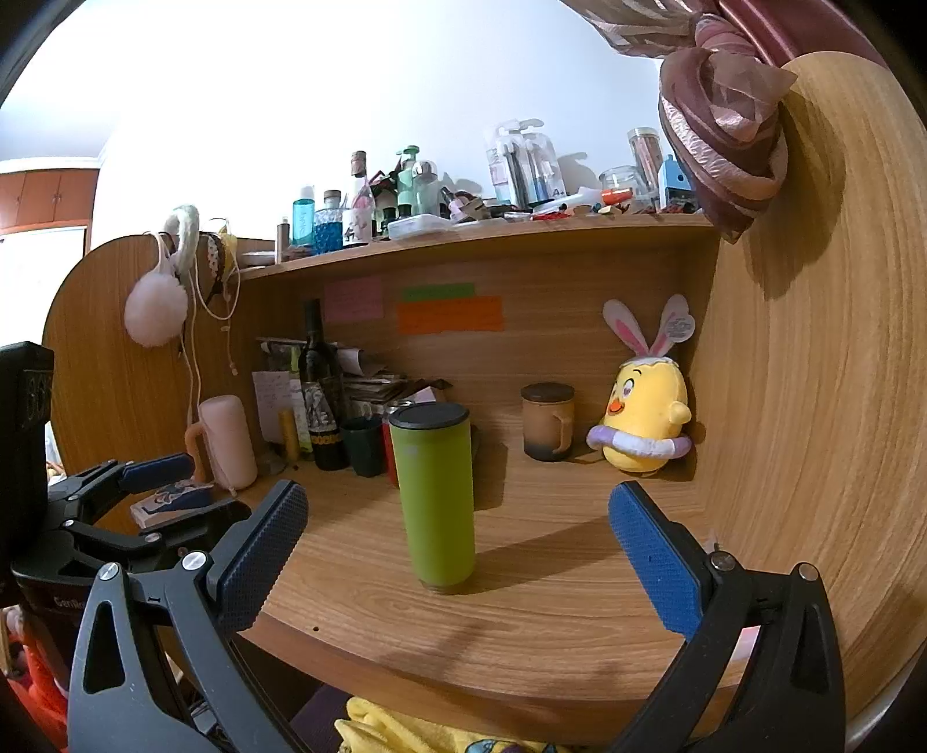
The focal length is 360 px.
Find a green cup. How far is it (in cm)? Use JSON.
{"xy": [429, 435], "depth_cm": 26.1}
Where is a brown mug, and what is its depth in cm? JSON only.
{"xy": [545, 404], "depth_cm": 55.1}
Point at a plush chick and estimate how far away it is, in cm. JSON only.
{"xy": [648, 398], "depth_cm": 44.8}
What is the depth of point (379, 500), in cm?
49.6
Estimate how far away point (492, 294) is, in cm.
63.0
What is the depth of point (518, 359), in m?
0.645
